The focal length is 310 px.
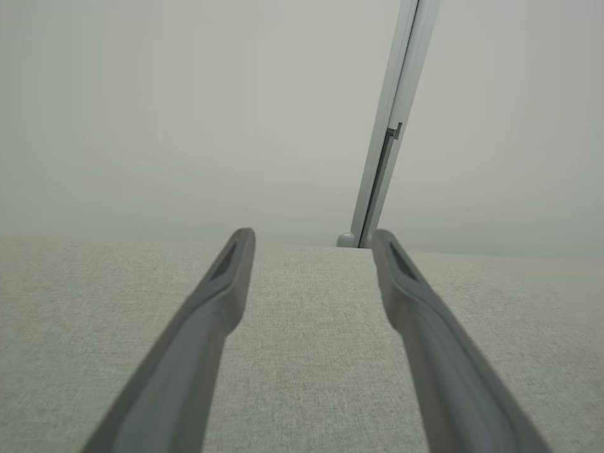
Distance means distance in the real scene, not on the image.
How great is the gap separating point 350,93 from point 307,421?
546mm

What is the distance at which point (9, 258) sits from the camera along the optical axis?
1.078ft

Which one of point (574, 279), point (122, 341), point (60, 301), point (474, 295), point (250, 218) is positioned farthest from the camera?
point (250, 218)

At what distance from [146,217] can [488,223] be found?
801mm

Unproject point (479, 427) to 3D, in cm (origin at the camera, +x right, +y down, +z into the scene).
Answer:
(2.9, 3.3, 4.9)

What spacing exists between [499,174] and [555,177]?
0.505 feet

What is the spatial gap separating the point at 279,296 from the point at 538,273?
0.379 m

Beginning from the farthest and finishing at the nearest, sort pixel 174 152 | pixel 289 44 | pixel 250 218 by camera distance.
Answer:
pixel 250 218
pixel 174 152
pixel 289 44

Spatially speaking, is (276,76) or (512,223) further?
(512,223)

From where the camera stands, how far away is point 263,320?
0.272m

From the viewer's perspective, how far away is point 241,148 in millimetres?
616

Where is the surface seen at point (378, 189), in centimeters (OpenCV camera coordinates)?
(17.4, -8.6, 68.8)

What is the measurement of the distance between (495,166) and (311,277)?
576mm

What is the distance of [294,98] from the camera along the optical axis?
577 millimetres

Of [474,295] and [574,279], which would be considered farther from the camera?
[574,279]

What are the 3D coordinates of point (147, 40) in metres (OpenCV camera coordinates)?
(-0.262, -0.316, 0.519)

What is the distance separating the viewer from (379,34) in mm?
532

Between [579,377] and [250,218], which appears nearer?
[579,377]

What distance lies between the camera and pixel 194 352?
6.7cm

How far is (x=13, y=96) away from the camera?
1.793 feet

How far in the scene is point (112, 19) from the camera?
50.2cm

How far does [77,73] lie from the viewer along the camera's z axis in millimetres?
537

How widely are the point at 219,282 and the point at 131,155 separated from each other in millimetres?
630
